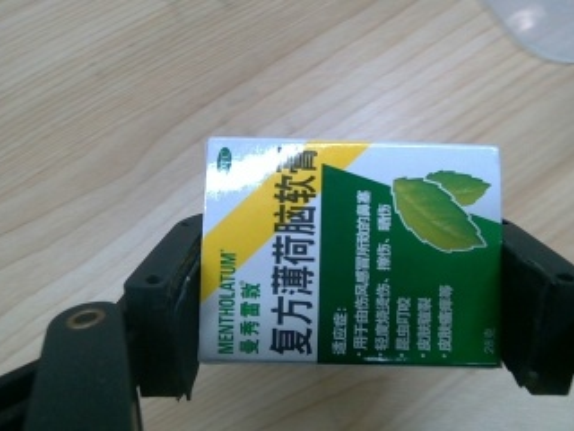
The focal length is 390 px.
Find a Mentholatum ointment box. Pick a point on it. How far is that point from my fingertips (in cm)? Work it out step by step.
Where the fingertips would meet: pixel (334, 238), depth ≈ 11.2 cm
Mentholatum ointment box: pixel (350, 239), depth ≈ 8.2 cm
Ahead = object depth − fingertip depth = 8.2 − 11.2 = -3.0 cm
Right of the fingertips ≈ 0.0 cm
Down from the fingertips ≈ -0.1 cm
Distance = √(ahead² + right² + down²) = √((-3.0)² + 0.0² + (-0.1)²) = 3.0 cm
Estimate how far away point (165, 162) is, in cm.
15.6
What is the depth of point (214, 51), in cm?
16.3
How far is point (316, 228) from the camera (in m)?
0.082
